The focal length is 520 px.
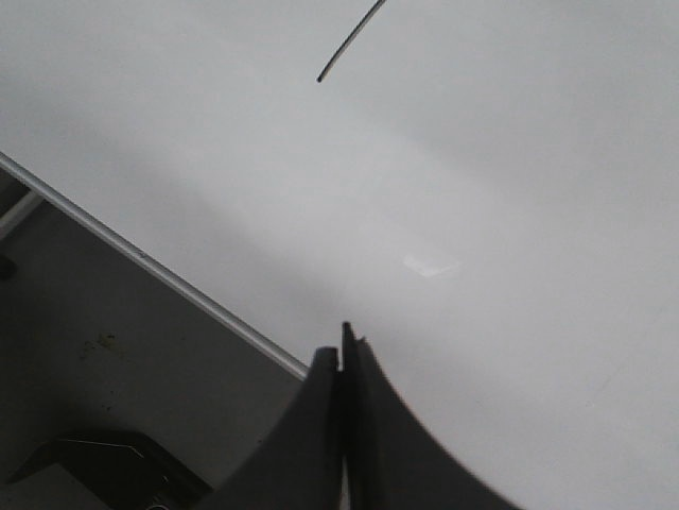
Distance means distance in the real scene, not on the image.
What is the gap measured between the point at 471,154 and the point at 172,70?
219 mm

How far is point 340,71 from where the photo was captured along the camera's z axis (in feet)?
1.028

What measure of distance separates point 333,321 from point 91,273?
2.885 feet

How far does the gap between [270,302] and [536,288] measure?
0.216m

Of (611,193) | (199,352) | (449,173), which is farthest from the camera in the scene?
(199,352)

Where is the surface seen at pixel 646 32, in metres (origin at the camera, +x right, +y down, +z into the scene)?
(0.139, -0.094, 0.236)

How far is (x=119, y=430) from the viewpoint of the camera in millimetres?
1010

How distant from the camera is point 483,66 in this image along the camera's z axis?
0.274 metres

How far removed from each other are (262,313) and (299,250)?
0.085m

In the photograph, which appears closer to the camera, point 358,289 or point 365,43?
point 365,43

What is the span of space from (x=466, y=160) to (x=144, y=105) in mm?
247

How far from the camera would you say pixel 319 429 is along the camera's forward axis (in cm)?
8.0

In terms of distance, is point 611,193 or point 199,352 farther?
point 199,352

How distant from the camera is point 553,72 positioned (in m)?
0.261

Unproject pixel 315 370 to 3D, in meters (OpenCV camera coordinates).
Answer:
(-0.004, 0.024, 0.100)

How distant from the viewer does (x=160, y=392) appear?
41.07 inches

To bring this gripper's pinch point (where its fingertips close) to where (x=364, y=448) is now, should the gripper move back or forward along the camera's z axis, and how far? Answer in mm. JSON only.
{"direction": "back", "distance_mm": 41}

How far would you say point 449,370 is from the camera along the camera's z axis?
0.375 meters

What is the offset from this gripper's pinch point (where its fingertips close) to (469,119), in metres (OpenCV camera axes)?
(0.071, -0.100, 0.173)

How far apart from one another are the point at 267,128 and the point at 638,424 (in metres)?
0.299

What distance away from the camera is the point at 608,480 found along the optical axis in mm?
349

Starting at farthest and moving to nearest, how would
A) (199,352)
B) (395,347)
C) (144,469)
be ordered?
(199,352), (144,469), (395,347)

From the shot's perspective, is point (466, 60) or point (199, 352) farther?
point (199, 352)

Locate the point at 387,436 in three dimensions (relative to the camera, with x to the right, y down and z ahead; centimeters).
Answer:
(0.8, 2.8, 7.7)

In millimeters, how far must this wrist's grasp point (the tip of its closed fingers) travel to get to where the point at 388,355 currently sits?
291

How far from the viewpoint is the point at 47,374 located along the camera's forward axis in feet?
3.422

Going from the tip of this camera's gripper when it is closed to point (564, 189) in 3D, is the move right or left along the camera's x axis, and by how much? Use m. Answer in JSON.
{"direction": "right", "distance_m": 0.120}
